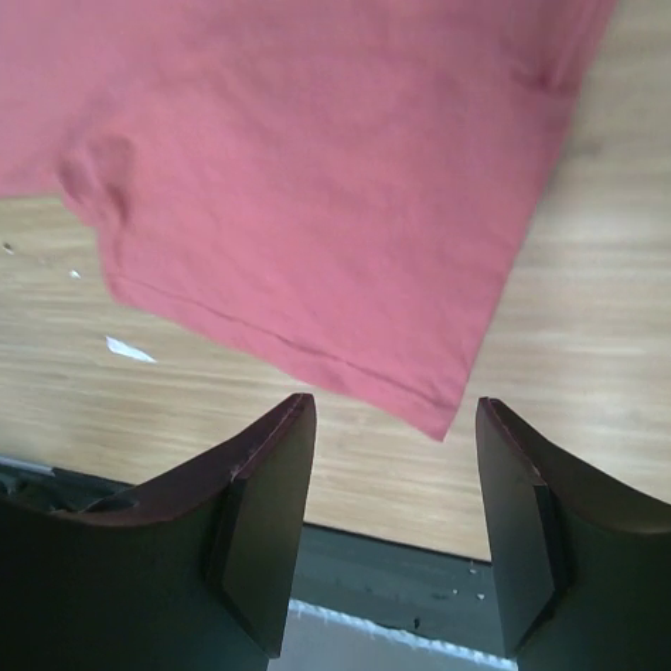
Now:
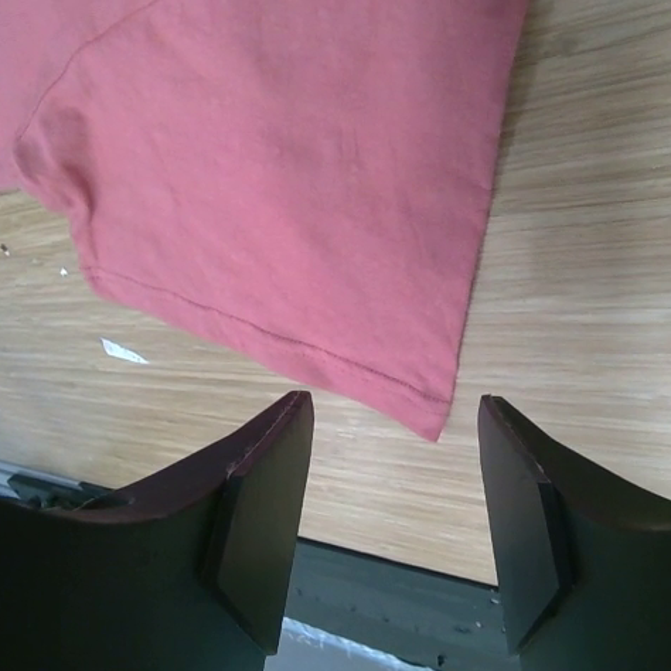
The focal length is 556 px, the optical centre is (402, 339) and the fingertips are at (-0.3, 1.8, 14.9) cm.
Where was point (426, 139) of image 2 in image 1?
[469, 204]
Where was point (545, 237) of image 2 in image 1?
[553, 286]
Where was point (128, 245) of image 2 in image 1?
[157, 259]
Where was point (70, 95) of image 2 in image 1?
[124, 127]
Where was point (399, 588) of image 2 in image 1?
[384, 562]
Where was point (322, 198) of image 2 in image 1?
[365, 239]
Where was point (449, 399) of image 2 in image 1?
[456, 407]
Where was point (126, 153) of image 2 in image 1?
[173, 181]
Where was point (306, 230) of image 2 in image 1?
[345, 262]
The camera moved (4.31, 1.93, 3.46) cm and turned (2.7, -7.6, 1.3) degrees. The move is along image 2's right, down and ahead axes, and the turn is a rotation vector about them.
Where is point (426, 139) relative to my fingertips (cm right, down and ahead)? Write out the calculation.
In image 1: (469, 204)
Lens distortion: small
With the camera's turn undone = (469, 204) rotated by (-2.7, 7.6, -1.3) degrees = (542, 226)
Shift in x = 542 - 426 = 116 px
Pixels from centre = 542 - 402 = 140 px
Depth = (focal length * move right - pixels from centre * move ahead) / shift = (556 * 4.31 - 140 * 3.46) / 116 = (2396.36 - 484.4) / 116 = 1911.96 / 116 = 16.5 cm
Right of the camera = (x - centre x) * depth / focal length = (426 - 402) * 16.5 / 556 = 0.7 cm
Down from the camera = (y - centre y) * depth / focal length = (139 - 339) * 16.5 / 556 = -5.9 cm
From the fingertips = (right, down, depth) - fingertips = (0.7, -5.9, 16.5) - (-0.3, 1.8, 14.9) = (1.0, -7.7, 1.6) cm
Between the fingers? no
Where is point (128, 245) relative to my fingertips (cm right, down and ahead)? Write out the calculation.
In image 1: (157, 259)
Lens distortion: small
With the camera's turn undone = (157, 259) rotated by (-2.7, 7.6, -1.3) degrees = (240, 293)
Shift in x = 240 - 128 = 112 px
Pixels from centre = 240 - 402 = -162 px
Depth = (focal length * move right - pixels from centre * move ahead) / shift = (556 * 4.31 - (-162) * 3.46) / 112 = (2396.36 - (-560.52)) / 112 = 2956.88 / 112 = 26.4 cm
Right of the camera: about -13.2 cm
Down from the camera: about -4.5 cm
From the fingertips = (right, down, depth) - fingertips = (-13.2, -4.5, 26.4) - (-0.3, 1.8, 14.9) = (-12.9, -6.3, 11.5) cm
Between the fingers? no
